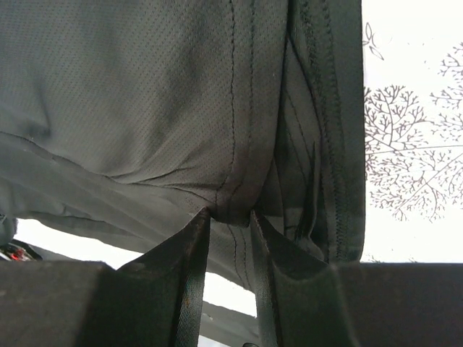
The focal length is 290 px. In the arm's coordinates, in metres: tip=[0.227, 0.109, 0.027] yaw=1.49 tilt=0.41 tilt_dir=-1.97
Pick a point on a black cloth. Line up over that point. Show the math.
Black cloth: at (150, 111)
Going straight down, the gripper lands at: (229, 213)
Offset right in the picture ≈ -0.035 m
Offset up in the picture ≈ 0.054 m
Picture right, in the arm's axes = (cos(yaw), sin(yaw)) = (cos(1.49), sin(1.49)) = (0.081, 0.997)
Picture up, in the arm's axes = (-sin(yaw), cos(yaw)) = (-0.997, 0.081)
Move = offset right × picture right + offset up × picture up = -0.035 × (0.081, 0.997) + 0.054 × (-0.997, 0.081) = (-0.057, -0.031) m
New position = tip + move = (0.227, 0.109) + (-0.057, -0.031) = (0.170, 0.078) m
Distance to move = √((-0.057)² + (-0.031)²) = 0.065 m
Already lined up (within 0.02 m)? 0.065 ≥ 0.02, so no
